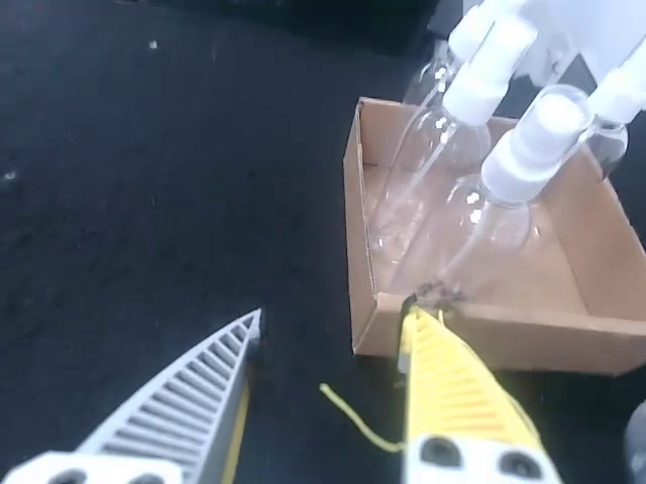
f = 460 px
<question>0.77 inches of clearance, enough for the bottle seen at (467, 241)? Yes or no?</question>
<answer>No</answer>
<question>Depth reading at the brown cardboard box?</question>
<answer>Roughly 8.8 inches.</answer>
